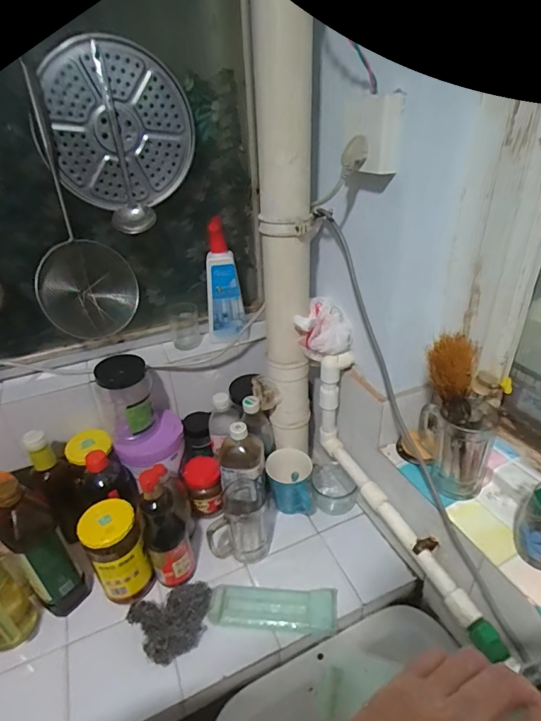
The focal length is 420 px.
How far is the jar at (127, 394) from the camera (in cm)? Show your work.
Edge pixels: (115, 355), (139, 434)
Physical size ≈ 15.0 cm
Size in the image = √((139 − 115)² + (434 − 355)²) = 83 px
Depth = focal length × physical size / size in the image = 420 × 15.0 / 83 = 75.9 cm
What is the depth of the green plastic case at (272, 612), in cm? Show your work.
Edge pixels: (208, 607), (337, 611)
Physical size ≈ 20.9 cm
Size in the image = √((337 − 208)² + (611 − 607)²) = 129 px
Depth = focal length × physical size / size in the image = 420 × 20.9 / 129 = 68.0 cm
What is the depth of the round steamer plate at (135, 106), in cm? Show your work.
Edge pixels: (113, 34), (113, 211)
Physical size ≈ 29.0 cm
Size in the image = 211 − 34 = 177 px
Depth = focal length × physical size / size in the image = 420 × 29.0 / 177 = 68.8 cm
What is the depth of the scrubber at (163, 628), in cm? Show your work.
Edge pixels: (131, 624), (206, 583)
Physical size ≈ 13.4 cm
Size in the image = √((206 − 131)² + (624 − 583)²) = 85 px
Depth = focal length × physical size / size in the image = 420 × 13.4 / 85 = 66.2 cm
